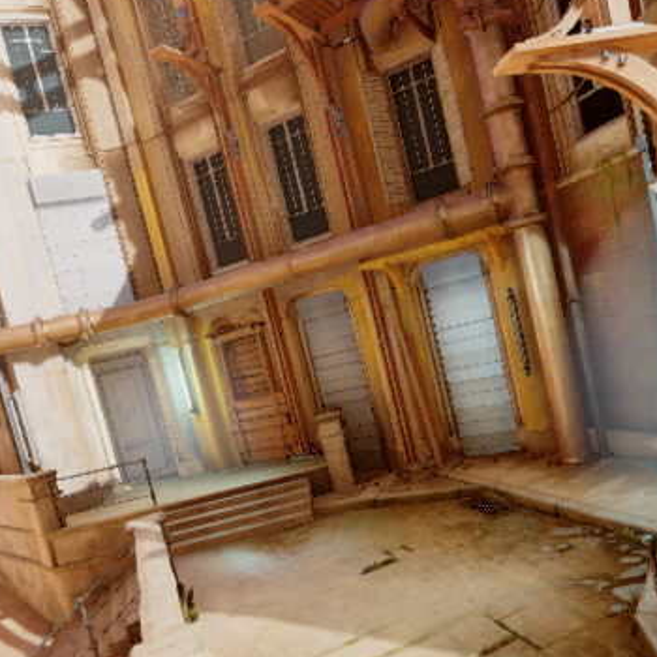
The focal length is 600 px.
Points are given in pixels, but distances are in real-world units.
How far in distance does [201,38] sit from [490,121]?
22.4 feet

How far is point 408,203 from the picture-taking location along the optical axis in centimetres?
1191

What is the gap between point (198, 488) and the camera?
12.9 metres

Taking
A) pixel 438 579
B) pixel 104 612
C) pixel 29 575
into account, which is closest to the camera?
pixel 438 579

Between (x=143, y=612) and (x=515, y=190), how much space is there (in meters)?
7.84

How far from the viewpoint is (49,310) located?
46.5ft

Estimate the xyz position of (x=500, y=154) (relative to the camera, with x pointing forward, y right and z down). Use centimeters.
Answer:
(966, 278, -273)

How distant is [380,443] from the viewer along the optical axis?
502 inches

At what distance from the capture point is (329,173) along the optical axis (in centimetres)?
1252

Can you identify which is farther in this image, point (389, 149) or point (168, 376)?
point (168, 376)

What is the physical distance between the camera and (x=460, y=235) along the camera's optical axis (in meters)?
10.5

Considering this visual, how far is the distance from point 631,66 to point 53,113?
14.5 meters

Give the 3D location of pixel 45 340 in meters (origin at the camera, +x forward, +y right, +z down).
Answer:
(13.38, -5.97, 0.33)

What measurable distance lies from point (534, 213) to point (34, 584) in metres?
12.9

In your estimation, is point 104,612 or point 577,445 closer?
point 577,445

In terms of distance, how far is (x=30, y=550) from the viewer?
13.0 metres

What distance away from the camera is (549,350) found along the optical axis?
9490 mm

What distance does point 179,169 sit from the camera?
14.6 metres

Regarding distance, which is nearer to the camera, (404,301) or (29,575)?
(404,301)

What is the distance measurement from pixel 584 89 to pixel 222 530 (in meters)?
10.6

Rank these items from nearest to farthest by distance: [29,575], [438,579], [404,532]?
1. [438,579]
2. [404,532]
3. [29,575]

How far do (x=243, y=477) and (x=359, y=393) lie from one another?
3090mm

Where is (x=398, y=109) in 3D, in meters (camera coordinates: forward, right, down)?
(12.20, 1.45, -4.26)
